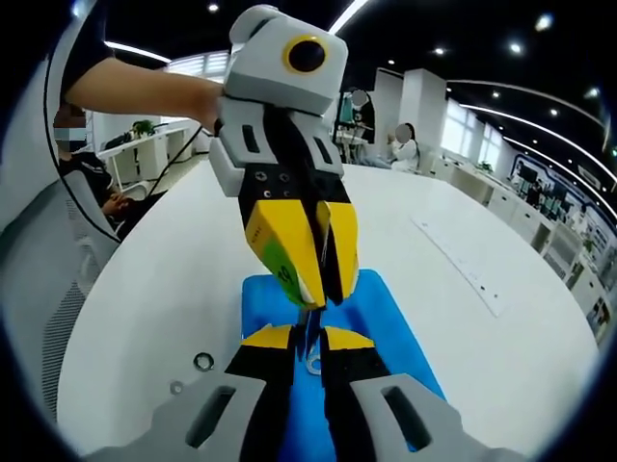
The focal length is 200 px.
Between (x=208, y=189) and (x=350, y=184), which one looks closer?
(x=208, y=189)

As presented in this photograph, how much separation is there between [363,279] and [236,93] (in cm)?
18.3

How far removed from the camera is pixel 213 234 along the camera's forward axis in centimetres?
29.0

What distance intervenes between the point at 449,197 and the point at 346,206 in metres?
0.764

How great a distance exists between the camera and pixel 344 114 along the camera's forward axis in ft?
5.392

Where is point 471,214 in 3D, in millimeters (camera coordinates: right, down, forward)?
(561, -75, 542)

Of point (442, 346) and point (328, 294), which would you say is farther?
point (442, 346)

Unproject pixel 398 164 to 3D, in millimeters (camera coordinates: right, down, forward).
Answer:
(977, -793, 2006)

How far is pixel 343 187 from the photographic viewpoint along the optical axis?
0.111 m

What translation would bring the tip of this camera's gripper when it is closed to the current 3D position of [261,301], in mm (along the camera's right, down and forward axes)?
(-45, -6, 38)

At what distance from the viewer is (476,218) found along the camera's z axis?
1.711 feet

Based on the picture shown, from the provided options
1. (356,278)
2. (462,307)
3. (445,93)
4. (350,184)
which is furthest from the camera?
(445,93)

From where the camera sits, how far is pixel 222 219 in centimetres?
32.8

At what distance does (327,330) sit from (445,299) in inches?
8.58

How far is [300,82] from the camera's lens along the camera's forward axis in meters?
0.105

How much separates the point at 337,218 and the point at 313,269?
0.029 meters

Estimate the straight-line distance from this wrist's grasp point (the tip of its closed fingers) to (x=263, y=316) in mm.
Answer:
60

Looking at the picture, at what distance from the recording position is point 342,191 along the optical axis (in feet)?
0.358

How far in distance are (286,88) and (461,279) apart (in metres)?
0.345

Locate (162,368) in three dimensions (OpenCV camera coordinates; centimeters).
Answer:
(-12.9, 11.6, 11.5)

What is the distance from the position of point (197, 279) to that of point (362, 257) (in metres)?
0.222

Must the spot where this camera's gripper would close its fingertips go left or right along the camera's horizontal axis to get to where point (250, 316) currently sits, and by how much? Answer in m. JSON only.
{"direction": "left", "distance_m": 0.050}

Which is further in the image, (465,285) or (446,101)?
(446,101)

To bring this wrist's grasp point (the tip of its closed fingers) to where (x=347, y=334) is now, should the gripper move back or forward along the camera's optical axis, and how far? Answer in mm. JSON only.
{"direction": "back", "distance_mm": 31}

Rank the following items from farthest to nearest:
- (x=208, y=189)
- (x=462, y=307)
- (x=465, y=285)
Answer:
1. (x=208, y=189)
2. (x=465, y=285)
3. (x=462, y=307)

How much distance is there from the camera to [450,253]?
0.320 metres

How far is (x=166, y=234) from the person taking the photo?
0.899 feet
